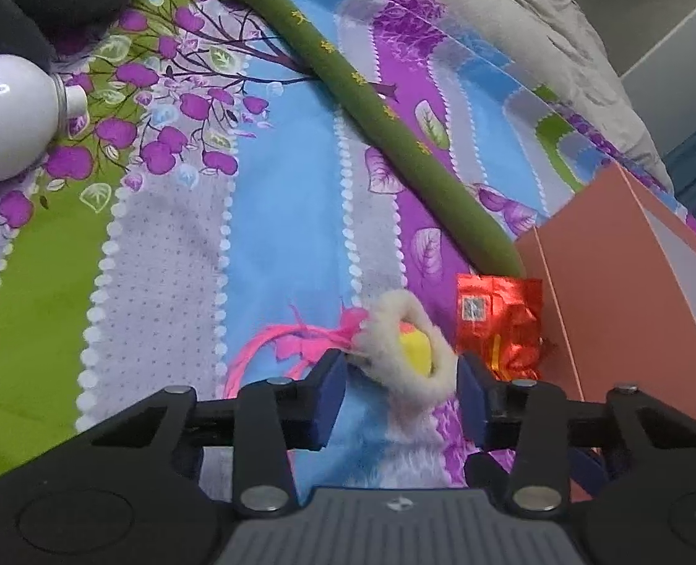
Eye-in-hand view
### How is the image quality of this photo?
The photo is somewhat soft and grainy, but the main objects are still easy to make out.

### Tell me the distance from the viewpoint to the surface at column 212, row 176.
approximately 238 millimeters

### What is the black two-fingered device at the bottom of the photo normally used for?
Gripping and picking up objects

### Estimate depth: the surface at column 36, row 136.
approximately 174 millimeters

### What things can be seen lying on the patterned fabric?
There is a long green rod with yellow markings, a small red packet, a fuzzy whitish ring-shaped item with pink strands, a pinkish box and a rounded white object.

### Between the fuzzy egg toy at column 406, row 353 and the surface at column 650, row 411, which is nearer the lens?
the surface at column 650, row 411

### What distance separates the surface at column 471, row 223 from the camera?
approximately 327 millimeters

